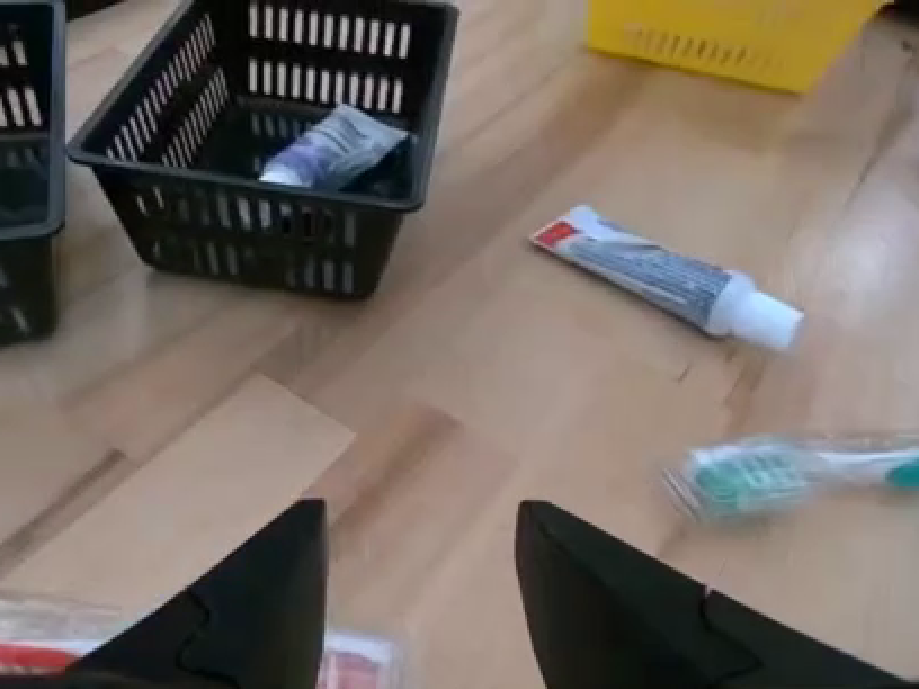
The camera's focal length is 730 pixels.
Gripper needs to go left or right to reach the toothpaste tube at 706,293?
It's right for the toothpaste tube at 706,293.
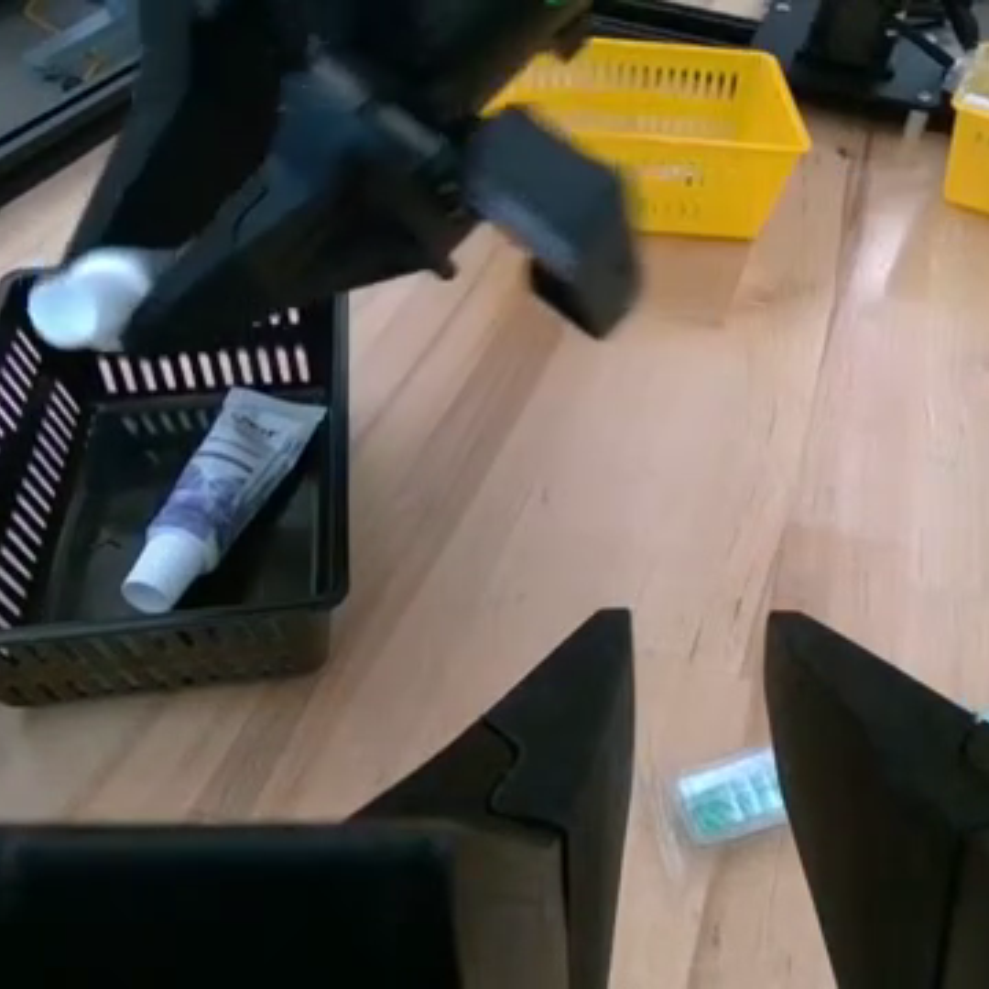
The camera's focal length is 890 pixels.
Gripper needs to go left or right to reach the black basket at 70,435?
It's left for the black basket at 70,435.
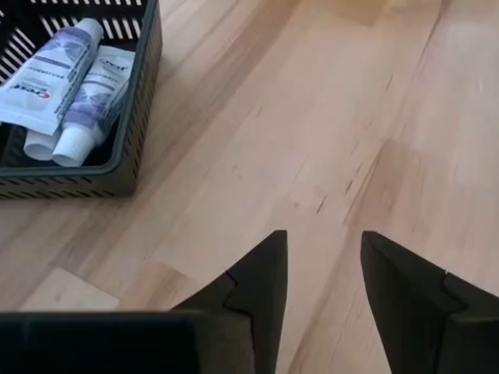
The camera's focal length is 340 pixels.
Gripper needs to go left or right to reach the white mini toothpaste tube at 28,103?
It's left for the white mini toothpaste tube at 28,103.
